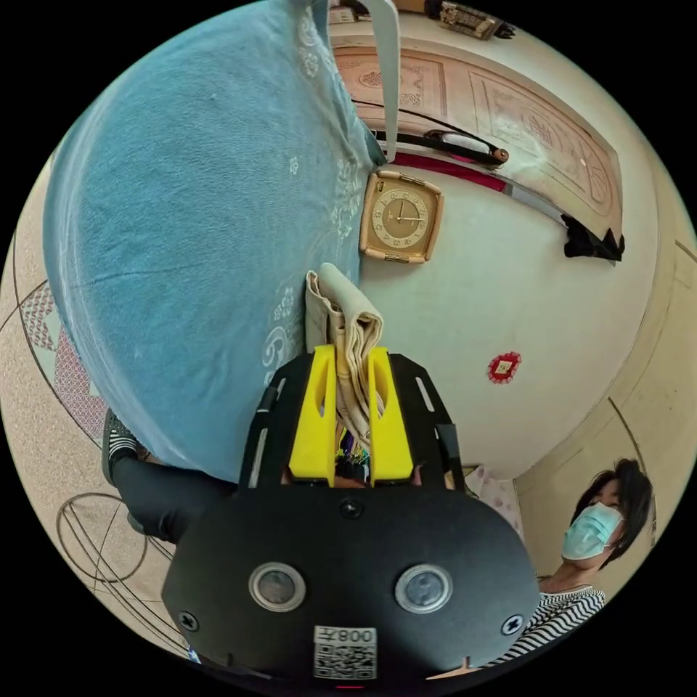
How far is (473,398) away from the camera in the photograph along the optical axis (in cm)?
159.0

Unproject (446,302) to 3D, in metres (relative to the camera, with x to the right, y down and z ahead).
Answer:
(0.592, -0.333, 1.185)

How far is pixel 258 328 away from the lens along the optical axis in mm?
242

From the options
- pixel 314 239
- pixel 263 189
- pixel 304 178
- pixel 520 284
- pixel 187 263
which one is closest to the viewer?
pixel 187 263

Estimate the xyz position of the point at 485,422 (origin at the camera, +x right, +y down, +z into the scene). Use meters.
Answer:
(1.354, 0.690, 1.751)

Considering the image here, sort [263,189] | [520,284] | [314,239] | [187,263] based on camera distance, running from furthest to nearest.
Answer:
1. [520,284]
2. [314,239]
3. [263,189]
4. [187,263]

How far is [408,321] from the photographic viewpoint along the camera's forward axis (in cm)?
130.6

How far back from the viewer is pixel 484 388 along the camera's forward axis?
1.510 metres

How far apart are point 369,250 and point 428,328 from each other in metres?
0.660

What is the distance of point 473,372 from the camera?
1443 millimetres

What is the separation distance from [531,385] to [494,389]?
15.86 inches

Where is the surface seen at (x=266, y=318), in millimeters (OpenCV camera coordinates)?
(-115, -49, 257)

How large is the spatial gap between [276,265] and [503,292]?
1.384 meters

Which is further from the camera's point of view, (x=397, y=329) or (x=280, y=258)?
(x=397, y=329)

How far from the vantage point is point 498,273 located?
3.318ft

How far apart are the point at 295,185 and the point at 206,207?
7.03 inches

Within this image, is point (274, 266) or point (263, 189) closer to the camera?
point (263, 189)

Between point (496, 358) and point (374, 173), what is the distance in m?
1.461

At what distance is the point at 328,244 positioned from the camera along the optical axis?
465mm

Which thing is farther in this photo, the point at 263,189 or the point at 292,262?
the point at 292,262

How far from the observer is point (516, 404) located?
1.558 m

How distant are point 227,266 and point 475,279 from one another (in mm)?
1314

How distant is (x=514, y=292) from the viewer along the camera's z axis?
104.7cm
